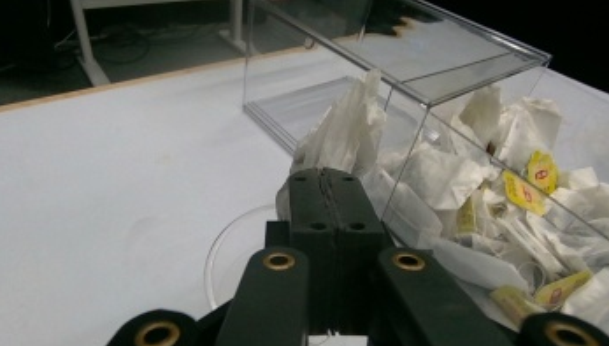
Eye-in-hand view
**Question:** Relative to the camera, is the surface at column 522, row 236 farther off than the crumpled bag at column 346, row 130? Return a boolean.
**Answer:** True

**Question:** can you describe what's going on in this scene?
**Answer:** a dark gripper is reaching over a pale tabletop, with its jaws closed by a crumpled whitish packet. next to it is a clear see-through box, and there's a pile of white packets with some yellow tags on the right. the background is dark, with some table legs visible at the top left.

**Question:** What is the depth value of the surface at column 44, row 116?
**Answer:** Approximately 0.325 meters

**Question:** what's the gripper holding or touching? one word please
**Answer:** packet

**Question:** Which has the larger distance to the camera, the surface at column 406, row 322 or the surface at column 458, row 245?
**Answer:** The surface at column 458, row 245

